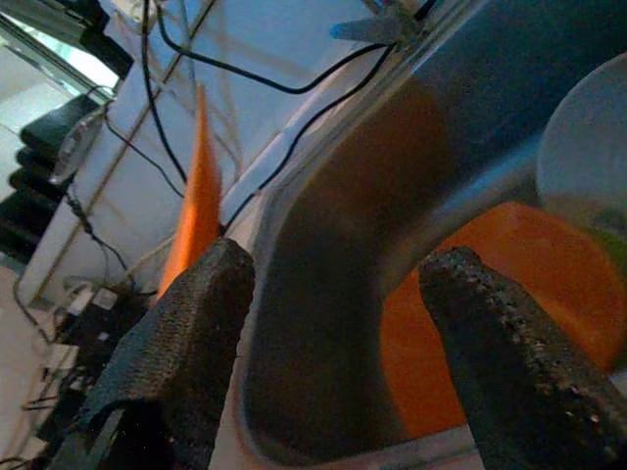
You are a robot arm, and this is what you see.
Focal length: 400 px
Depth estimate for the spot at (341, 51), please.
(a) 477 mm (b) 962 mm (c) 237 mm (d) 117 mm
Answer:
a
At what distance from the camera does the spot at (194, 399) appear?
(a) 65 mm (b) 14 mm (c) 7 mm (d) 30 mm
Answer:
a
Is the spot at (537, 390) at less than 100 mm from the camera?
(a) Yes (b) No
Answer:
a
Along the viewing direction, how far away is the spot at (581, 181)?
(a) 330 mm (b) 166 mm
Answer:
a
